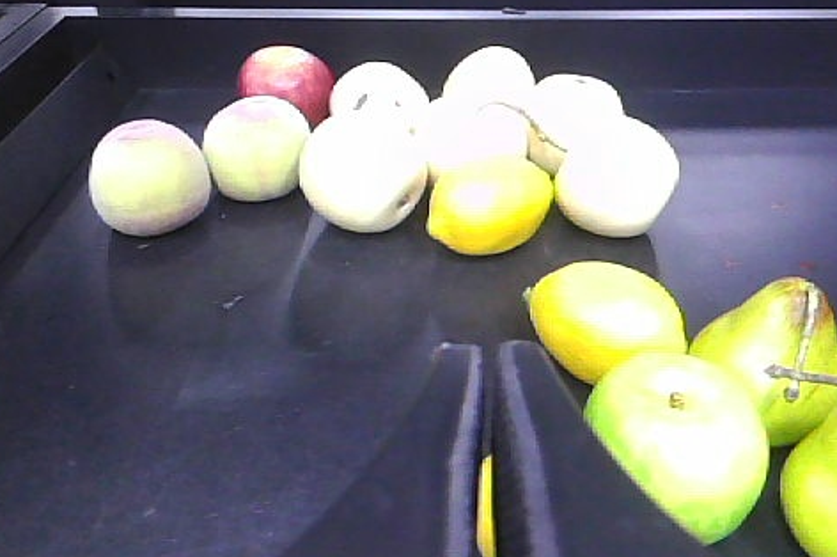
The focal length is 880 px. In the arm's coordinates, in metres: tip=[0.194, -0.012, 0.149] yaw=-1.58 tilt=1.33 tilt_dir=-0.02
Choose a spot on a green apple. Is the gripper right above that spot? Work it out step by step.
Green apple: at (678, 439)
Going straight down, the gripper lands: below the image
Error right in the image: about 0.095 m
Error up in the image: about 0.159 m
Image right, in the arm's axes = (cos(yaw), sin(yaw)) = (cos(-1.58), sin(-1.58)) = (-0.009, -1.000)
Image up, in the arm's axes = (-sin(yaw), cos(yaw)) = (1.000, -0.009)
Move = error right * image right + error up * image up = 0.095 * (-0.009, -1.000) + 0.159 * (1.000, -0.009) = (0.158, -0.096) m
Goal = tip + move = (0.194, -0.012) + (0.158, -0.096) = (0.352, -0.108) m
Distance to move = sqrt(0.158^2 + (-0.096)^2) = 0.185 m
Lined up (within 0.02 m)? 0.185 >= 0.02, so no
